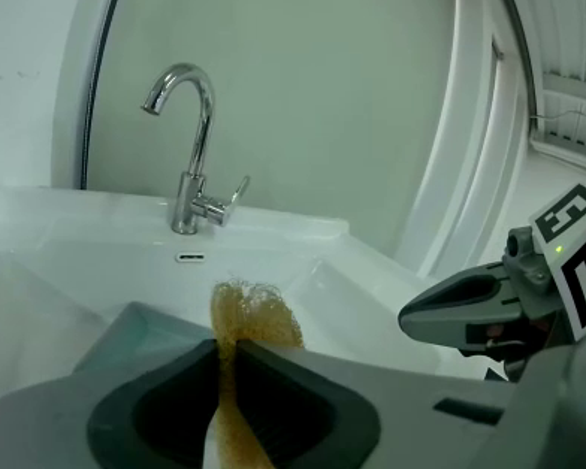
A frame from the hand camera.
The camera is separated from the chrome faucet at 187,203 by 0.35 meters.
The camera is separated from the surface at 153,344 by 0.28 meters.
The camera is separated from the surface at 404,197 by 1.25 meters.
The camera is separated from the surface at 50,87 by 0.18 meters.
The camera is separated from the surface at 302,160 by 0.73 meters.
